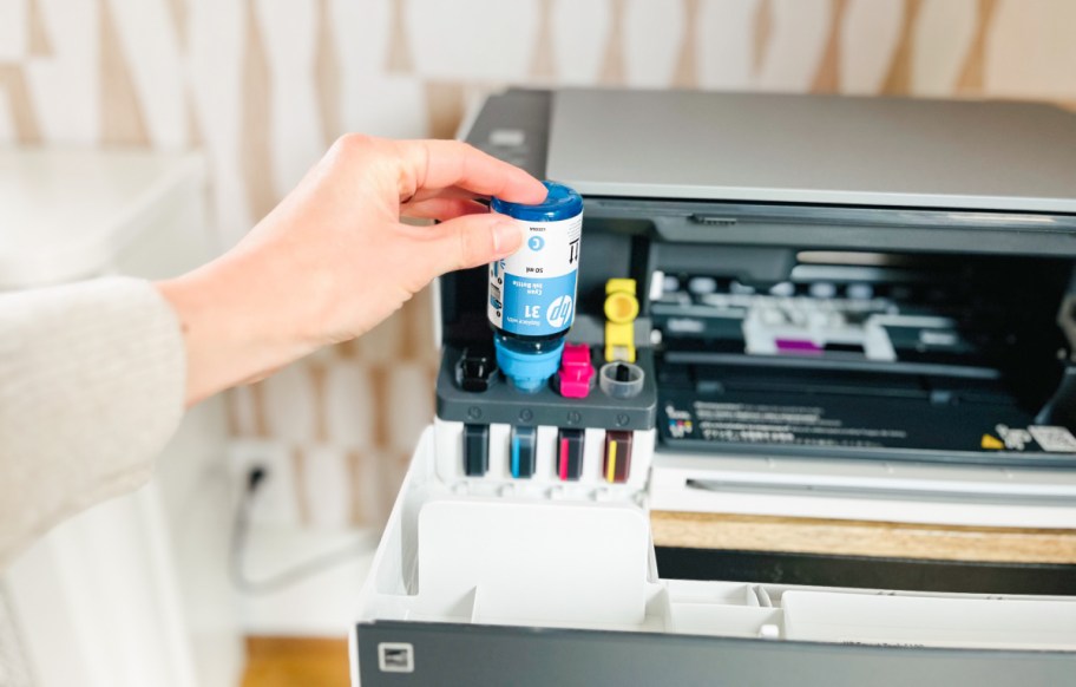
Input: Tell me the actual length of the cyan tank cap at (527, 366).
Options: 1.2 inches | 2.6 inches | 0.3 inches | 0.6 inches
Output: 1.2 inches
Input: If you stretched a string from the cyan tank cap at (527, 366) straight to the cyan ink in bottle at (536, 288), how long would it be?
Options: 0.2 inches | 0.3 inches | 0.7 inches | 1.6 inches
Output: 1.6 inches
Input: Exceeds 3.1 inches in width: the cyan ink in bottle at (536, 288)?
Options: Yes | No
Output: No
